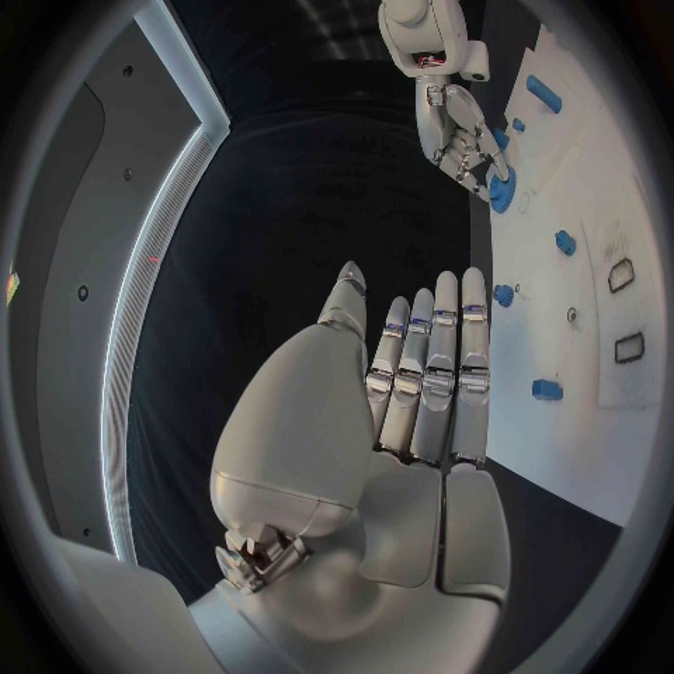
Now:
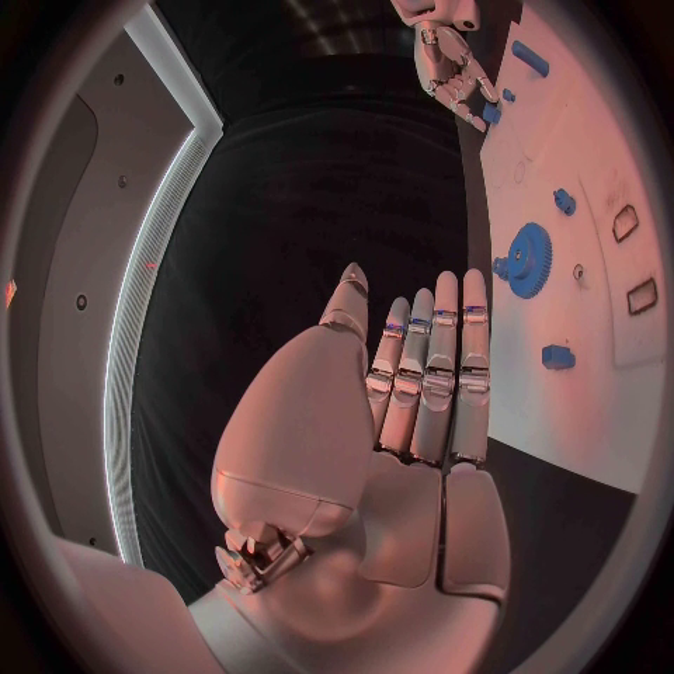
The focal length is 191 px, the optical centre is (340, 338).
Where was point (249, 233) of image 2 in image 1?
[253, 234]
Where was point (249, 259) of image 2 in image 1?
[252, 260]
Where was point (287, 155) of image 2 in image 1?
[293, 157]
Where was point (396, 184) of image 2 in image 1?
[401, 194]
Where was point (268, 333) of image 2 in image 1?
[270, 335]
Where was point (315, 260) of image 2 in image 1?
[318, 266]
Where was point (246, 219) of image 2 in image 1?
[251, 220]
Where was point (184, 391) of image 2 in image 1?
[184, 387]
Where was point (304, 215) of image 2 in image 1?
[308, 220]
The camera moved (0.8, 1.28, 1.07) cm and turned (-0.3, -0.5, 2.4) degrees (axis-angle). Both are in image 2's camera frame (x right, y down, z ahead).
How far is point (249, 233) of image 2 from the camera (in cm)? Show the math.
Match in image 1: (253, 234)
Lens distortion: too large to triangulate
Depth ≈ 67.5 cm
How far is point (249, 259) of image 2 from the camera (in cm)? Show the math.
Match in image 1: (252, 260)
Lens distortion: too large to triangulate
Depth ≈ 65.4 cm
